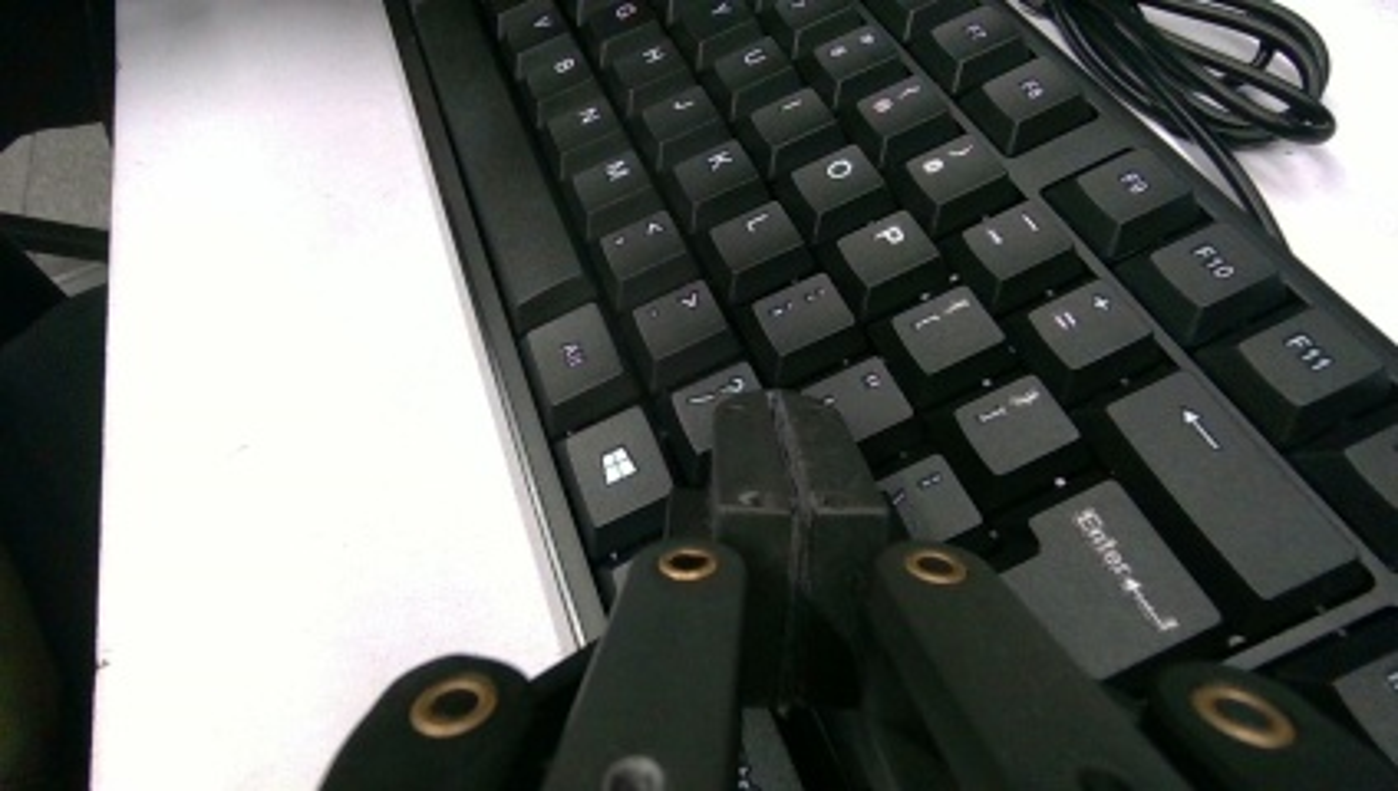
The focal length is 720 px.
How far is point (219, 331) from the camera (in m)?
0.171
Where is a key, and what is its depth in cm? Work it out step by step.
Location: (858, 248)
Edge pixels: (842, 287), (930, 243)
Size in the image = sqrt((930 - 842)^2 + (287 - 243)^2) = 98 px
Real size: about 1.7 cm
Depth = focal length * real size / size in the image = 720 * 1.7 / 98 = 12.5 cm
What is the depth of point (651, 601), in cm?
6.1
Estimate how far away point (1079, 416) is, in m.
0.108
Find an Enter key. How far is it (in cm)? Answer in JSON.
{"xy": [1139, 558], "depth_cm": 9.5}
